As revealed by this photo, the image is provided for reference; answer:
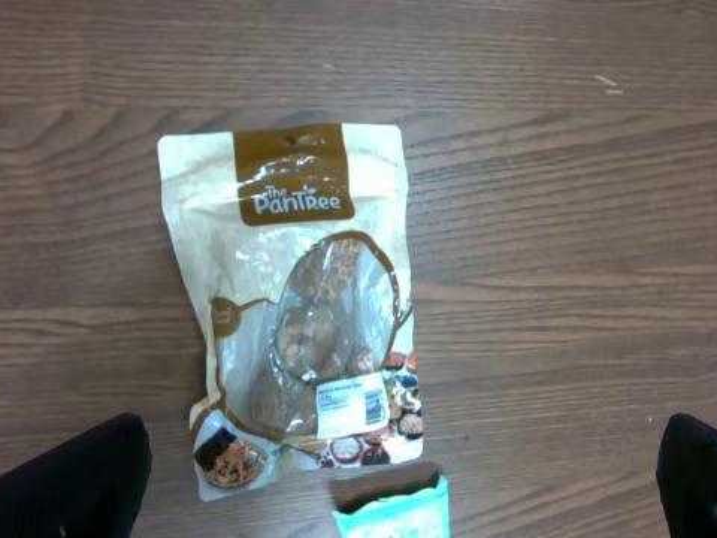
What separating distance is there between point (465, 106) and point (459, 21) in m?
0.060

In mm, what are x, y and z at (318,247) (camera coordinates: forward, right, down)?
(304, -24, -13)

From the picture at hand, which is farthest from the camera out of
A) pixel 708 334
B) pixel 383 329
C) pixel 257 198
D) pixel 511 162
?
pixel 708 334

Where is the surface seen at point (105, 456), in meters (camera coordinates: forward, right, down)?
(0.084, -0.042, 0.032)

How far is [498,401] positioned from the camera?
0.353 metres

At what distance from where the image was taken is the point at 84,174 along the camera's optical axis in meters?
0.314

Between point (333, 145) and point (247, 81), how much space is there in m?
0.072

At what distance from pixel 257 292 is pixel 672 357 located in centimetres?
32.7

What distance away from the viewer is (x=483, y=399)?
13.83 inches

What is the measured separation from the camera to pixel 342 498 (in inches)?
13.44

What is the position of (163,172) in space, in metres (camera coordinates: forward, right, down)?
(0.298, -0.115, -0.057)

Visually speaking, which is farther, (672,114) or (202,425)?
(672,114)

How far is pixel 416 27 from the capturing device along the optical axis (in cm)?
33.6

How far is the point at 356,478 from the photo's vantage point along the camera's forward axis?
342 mm

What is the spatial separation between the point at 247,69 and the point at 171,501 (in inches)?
11.34

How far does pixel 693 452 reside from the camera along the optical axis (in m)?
0.075

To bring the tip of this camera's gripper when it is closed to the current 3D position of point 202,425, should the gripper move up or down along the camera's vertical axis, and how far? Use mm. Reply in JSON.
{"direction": "down", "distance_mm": 60}

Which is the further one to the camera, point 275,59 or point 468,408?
point 468,408

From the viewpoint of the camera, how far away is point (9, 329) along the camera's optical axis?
12.29 inches

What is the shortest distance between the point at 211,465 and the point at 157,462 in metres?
0.053

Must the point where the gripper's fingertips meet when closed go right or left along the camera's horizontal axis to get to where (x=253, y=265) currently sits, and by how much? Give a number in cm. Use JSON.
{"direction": "left", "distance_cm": 6.8}

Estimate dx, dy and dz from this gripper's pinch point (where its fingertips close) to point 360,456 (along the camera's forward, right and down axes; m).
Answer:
(0.229, -0.005, 0.091)

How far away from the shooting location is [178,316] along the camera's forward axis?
12.74 inches

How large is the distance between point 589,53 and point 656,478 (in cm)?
35.6

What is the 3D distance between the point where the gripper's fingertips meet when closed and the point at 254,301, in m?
0.212

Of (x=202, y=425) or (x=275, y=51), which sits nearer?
(x=202, y=425)

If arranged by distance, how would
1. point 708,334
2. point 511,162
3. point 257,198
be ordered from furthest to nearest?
1. point 708,334
2. point 511,162
3. point 257,198
